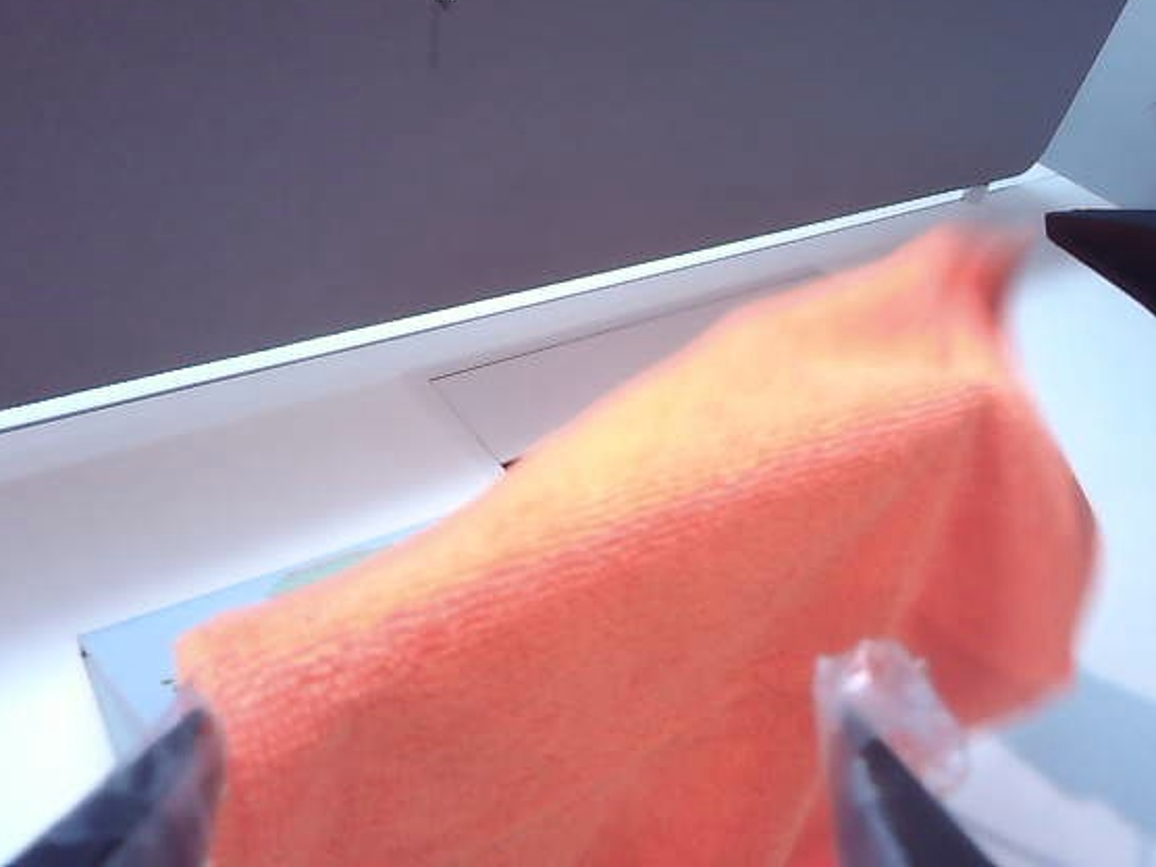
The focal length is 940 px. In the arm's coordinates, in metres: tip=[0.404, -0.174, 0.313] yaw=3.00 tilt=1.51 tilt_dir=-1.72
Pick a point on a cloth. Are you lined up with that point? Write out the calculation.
Cloth: pixel (396, 685)
Spot straight below the gripper: below the image
Gap right in the image ≈ -0.019 m
Gap up in the image ≈ 0.043 m
Image right, in the arm's axes = (cos(yaw), sin(yaw)) = (cos(3.00), sin(3.00)) = (-0.990, 0.141)
Image up, in the arm's axes = (-sin(yaw), cos(yaw)) = (-0.141, -0.990)
Move = gap right × image right + gap up × image up = -0.019 × (-0.990, 0.141) + 0.043 × (-0.141, -0.990) = (0.013, -0.045) m
New position = tip + move = (0.404, -0.174) + (0.013, -0.045) = (0.417, -0.219) m
Length of the move = √(0.013² + (-0.045)²) = 0.047 m
Lined up (within 0.02 m)? 0.047 ≥ 0.02, so no
